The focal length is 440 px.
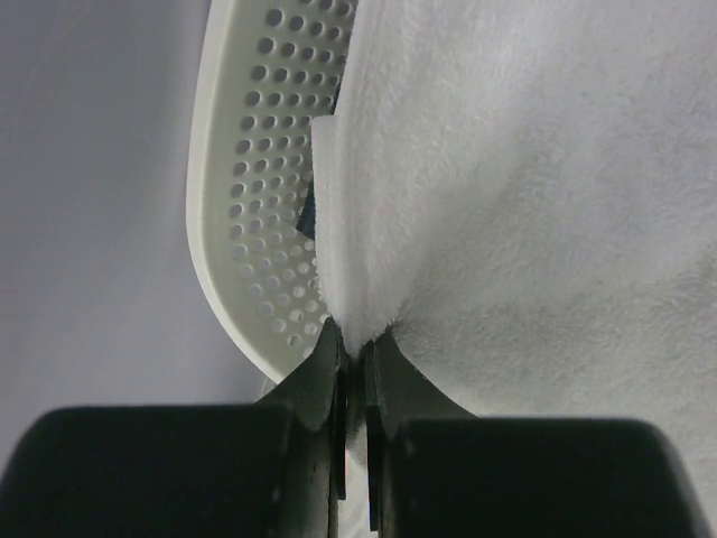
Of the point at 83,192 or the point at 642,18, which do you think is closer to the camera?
the point at 642,18

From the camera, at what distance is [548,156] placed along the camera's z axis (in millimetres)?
141

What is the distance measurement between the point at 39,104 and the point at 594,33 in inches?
6.98

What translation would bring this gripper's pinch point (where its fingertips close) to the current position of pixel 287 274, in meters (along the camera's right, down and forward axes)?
(-0.044, -0.017, 0.110)

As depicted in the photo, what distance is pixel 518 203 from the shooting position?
0.144 m

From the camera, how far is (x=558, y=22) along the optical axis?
0.419ft

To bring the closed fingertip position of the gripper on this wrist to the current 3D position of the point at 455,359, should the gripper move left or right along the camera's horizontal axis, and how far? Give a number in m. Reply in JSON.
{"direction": "right", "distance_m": 0.032}

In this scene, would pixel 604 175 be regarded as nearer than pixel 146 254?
Yes

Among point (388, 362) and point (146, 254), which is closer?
point (388, 362)

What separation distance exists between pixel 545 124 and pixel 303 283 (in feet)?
0.543

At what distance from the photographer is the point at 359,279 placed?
0.436 feet

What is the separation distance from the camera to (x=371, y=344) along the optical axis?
4.48 inches

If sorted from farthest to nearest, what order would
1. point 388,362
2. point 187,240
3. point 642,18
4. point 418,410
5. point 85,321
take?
point 187,240 → point 85,321 → point 642,18 → point 388,362 → point 418,410

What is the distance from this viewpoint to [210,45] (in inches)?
6.80

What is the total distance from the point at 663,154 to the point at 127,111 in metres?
0.194

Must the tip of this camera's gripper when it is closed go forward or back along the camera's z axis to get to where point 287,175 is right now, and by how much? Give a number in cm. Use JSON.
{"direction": "forward", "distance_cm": 8.9}

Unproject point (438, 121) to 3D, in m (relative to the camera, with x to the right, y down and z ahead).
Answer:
(0.022, -0.045, 0.132)

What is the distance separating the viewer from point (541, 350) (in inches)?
5.81

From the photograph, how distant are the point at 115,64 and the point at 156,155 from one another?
4.4 centimetres

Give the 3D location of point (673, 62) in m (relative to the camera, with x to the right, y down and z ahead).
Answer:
(0.094, -0.063, 0.132)

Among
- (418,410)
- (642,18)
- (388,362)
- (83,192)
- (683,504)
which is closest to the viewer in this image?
(683,504)

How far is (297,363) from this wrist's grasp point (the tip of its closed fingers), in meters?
0.095

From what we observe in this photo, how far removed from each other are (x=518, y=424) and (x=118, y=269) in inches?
8.83

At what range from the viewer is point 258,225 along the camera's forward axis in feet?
0.790

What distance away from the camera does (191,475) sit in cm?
3.1

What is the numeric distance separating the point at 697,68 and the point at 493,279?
0.088 metres

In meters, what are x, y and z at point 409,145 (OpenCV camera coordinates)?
(0.013, -0.038, 0.132)
